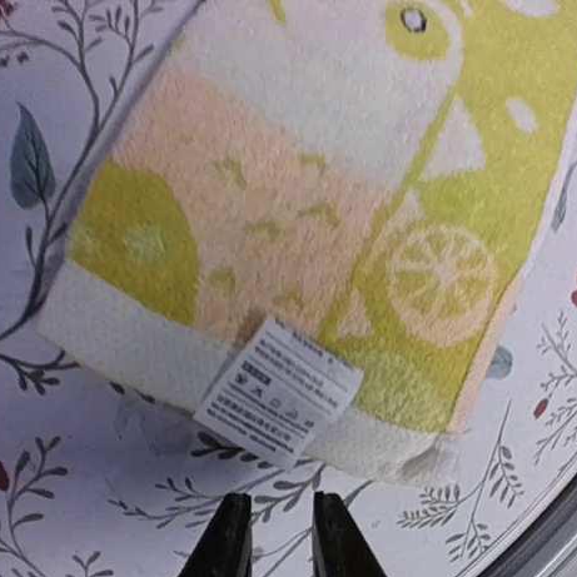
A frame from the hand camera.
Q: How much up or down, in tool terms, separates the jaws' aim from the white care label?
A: Up 0.5 inches
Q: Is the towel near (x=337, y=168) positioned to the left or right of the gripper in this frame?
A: Right
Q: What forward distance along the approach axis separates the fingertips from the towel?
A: 2.0 inches
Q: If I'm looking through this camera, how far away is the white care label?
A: 4.4 inches
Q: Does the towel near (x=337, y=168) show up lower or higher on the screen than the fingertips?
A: Higher
